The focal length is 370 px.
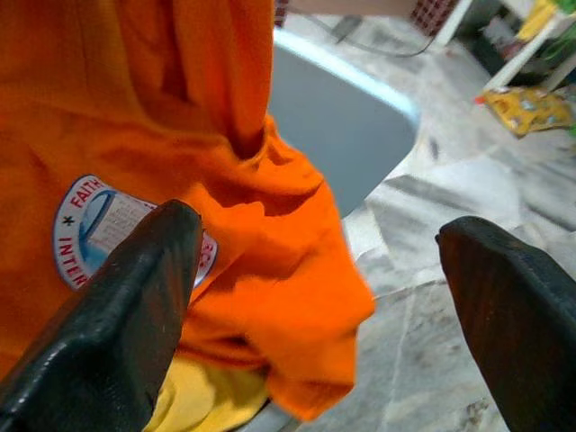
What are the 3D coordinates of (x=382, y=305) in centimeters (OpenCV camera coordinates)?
(25.0, 24.0, 95.1)

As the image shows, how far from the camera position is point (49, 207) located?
0.175m

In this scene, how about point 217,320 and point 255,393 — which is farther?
point 255,393

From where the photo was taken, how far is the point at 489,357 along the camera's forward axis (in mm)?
80

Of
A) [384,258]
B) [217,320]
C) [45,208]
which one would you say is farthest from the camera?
[384,258]

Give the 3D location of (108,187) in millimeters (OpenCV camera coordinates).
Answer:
(-90, -13, 181)

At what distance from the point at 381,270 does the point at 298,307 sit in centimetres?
83.2

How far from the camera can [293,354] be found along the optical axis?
8.24 inches

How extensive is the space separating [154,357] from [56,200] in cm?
14.1

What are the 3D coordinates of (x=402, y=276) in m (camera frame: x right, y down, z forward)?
(0.320, 0.174, 1.008)

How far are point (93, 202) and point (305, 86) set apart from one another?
0.845 feet

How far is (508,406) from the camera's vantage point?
74 mm

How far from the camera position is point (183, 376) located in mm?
201

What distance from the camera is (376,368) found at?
865 mm

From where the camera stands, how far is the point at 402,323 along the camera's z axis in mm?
938

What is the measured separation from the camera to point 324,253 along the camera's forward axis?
0.775 ft

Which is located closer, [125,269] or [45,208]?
[125,269]

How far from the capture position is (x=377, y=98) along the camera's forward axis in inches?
13.99

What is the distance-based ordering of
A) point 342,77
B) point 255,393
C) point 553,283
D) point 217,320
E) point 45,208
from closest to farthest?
1. point 553,283
2. point 45,208
3. point 217,320
4. point 255,393
5. point 342,77

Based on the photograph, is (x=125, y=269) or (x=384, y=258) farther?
(x=384, y=258)

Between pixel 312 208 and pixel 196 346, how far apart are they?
0.113 metres

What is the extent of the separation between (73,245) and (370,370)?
0.825m

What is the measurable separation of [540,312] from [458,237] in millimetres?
30
